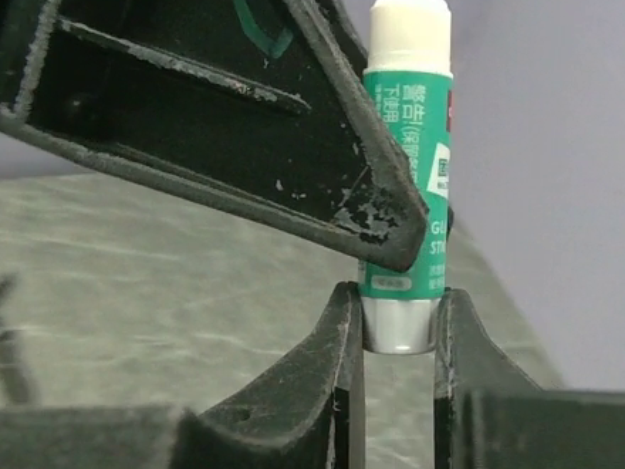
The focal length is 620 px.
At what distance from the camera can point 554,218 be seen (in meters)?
0.719

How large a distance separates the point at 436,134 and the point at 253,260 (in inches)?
23.58

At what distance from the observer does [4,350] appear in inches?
22.99

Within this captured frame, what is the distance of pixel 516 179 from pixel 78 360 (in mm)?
532

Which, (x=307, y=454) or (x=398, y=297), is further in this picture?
(x=398, y=297)

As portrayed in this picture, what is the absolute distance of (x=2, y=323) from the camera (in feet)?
1.969

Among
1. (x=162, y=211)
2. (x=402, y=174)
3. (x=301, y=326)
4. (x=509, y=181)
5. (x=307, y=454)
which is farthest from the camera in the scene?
(x=509, y=181)

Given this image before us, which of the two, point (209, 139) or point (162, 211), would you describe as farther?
point (162, 211)

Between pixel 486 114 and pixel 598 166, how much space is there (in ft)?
0.659

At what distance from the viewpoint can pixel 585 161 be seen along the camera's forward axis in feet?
2.192

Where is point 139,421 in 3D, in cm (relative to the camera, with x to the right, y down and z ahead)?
(-0.9, 1.0, 3.6)

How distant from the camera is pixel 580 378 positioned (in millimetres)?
709

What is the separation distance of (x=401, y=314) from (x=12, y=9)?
3.77 inches

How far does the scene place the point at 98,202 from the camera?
71.5cm

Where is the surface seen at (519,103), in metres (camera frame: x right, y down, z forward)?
(0.263, -0.169, 0.754)

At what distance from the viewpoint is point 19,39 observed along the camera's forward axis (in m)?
0.127

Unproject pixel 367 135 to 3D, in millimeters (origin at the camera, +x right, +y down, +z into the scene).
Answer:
(11, -20, 126)

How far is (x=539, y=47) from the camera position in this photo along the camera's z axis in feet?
2.343

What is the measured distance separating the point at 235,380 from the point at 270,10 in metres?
0.526

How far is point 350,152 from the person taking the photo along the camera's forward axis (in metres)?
0.129

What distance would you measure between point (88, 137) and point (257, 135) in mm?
34

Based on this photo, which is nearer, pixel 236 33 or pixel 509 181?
pixel 236 33

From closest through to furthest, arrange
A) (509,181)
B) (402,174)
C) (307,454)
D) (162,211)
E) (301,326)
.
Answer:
(307,454), (402,174), (301,326), (162,211), (509,181)
